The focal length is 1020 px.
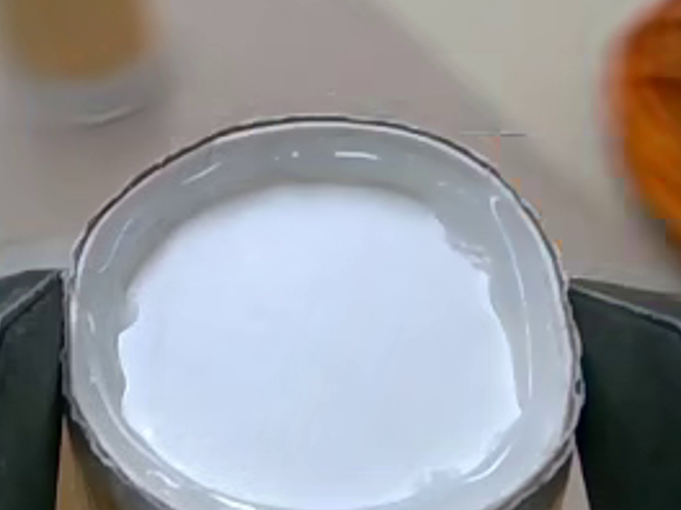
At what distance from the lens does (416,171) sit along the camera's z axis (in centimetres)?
11.3

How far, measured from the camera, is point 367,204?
0.365ft

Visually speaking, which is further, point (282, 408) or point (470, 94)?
point (470, 94)

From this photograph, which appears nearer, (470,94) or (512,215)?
(512,215)

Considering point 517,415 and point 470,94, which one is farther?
point 470,94

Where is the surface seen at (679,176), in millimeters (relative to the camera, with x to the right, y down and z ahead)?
(111, -26, 346)

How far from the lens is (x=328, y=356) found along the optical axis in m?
0.098

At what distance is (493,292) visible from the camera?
0.336ft

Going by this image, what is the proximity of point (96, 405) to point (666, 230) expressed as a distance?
0.309 m

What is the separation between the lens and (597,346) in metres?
0.095

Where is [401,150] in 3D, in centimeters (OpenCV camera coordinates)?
(0.6, -1.2, 11.4)

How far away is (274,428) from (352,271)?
0.067ft

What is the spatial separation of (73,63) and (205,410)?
31.2 cm

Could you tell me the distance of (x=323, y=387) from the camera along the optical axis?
95 millimetres

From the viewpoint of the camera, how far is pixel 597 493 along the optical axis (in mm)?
95

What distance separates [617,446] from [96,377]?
4.7cm

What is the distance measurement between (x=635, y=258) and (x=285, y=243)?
0.886 ft

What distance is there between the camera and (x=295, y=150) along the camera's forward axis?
11.3 cm

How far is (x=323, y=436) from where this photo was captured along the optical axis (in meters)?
0.091

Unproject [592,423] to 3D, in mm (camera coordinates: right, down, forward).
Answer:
(23, 16, 96)
